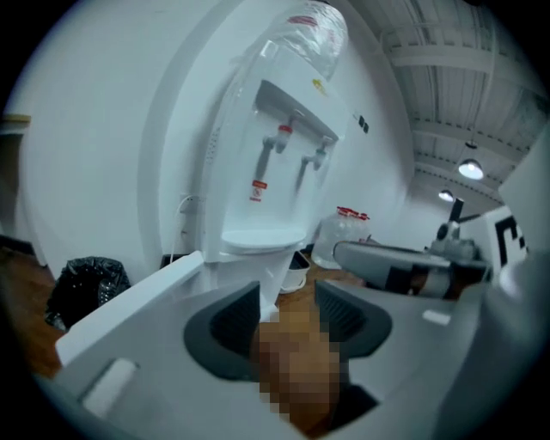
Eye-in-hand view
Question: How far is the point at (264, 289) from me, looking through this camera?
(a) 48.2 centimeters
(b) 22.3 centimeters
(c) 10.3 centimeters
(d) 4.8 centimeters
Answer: (a) 48.2 centimeters

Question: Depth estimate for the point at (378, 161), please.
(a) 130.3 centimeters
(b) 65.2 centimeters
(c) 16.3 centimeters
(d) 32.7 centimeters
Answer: (a) 130.3 centimeters

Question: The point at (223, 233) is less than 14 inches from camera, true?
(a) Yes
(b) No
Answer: (a) Yes

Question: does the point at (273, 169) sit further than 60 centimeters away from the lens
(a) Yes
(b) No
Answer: (b) No

